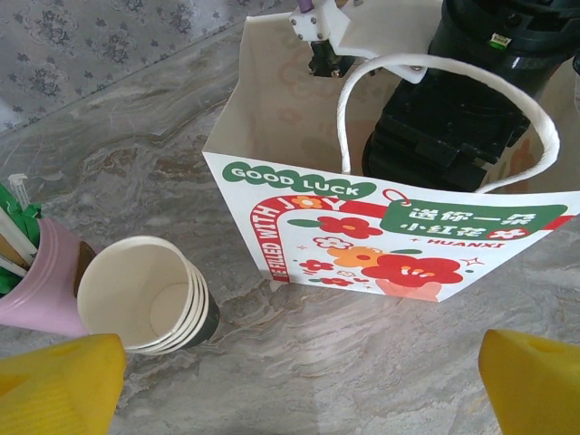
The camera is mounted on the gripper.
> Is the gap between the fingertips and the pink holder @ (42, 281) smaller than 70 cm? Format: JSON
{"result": true}
